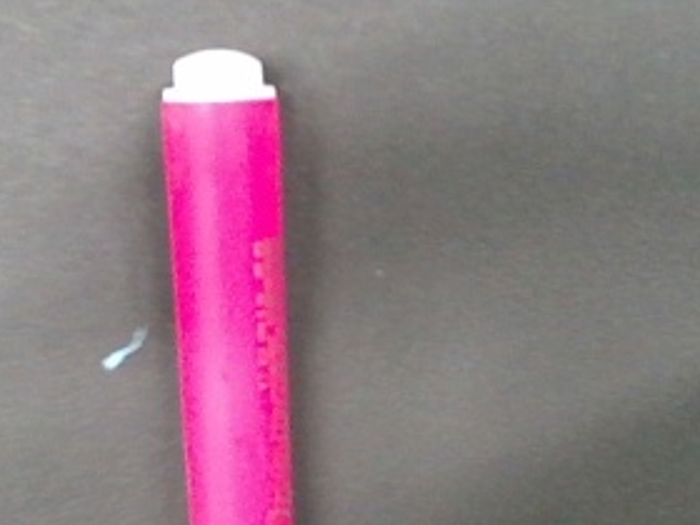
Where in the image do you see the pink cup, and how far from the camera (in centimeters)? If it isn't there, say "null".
null
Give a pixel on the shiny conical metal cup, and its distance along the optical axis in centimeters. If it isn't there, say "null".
null
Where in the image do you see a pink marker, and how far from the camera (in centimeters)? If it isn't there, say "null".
(223, 463), 13.4 cm
